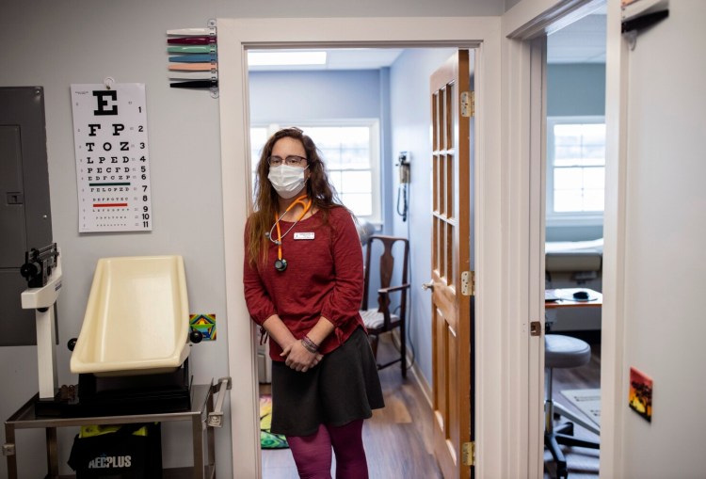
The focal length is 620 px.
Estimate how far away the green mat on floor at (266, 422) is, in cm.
352.9
